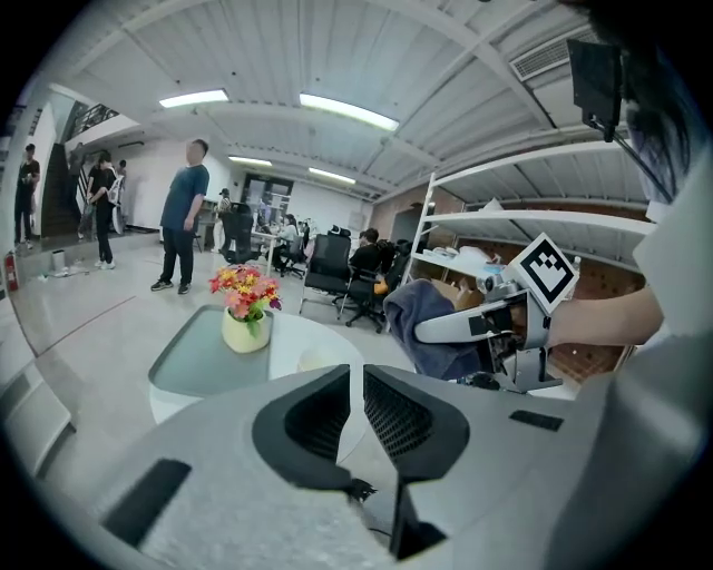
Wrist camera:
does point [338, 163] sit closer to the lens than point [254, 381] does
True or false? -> False.
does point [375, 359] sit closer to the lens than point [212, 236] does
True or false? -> True.
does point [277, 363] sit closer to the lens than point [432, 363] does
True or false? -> False.
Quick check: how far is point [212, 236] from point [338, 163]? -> About 3655 millimeters.
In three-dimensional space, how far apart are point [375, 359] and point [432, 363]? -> About 1446 millimeters.
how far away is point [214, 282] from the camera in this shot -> About 279 millimeters.
